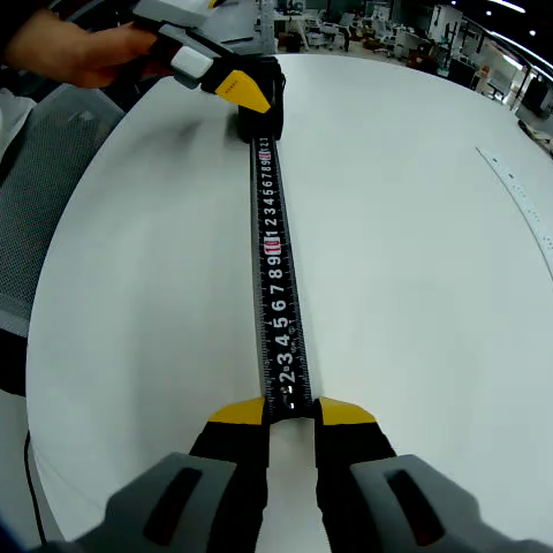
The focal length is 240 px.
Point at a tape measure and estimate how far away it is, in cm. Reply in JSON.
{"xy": [287, 392], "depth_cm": 11.2}
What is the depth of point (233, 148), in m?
0.216
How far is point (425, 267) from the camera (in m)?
0.163
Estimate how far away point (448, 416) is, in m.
0.120
